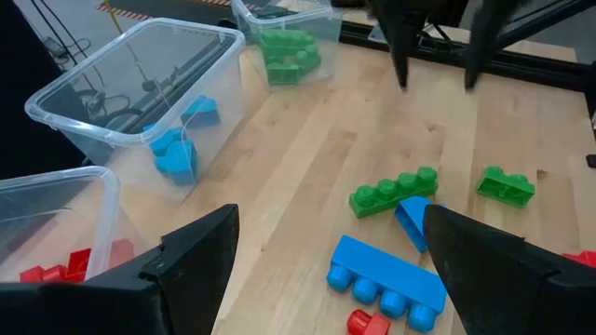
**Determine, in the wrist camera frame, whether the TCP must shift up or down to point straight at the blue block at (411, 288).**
down

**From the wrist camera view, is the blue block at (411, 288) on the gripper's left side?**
no

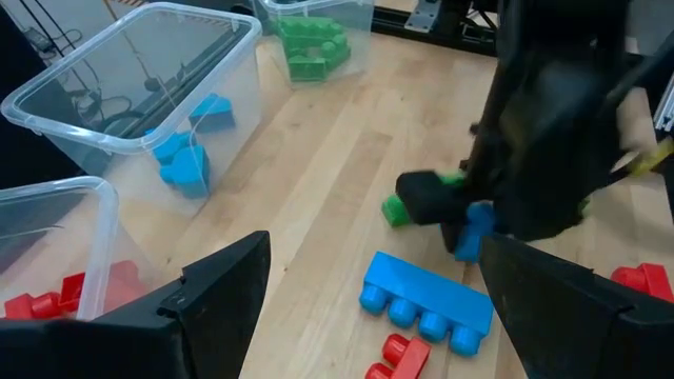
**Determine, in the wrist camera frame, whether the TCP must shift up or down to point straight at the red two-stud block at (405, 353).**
down

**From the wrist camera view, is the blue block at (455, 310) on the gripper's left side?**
no

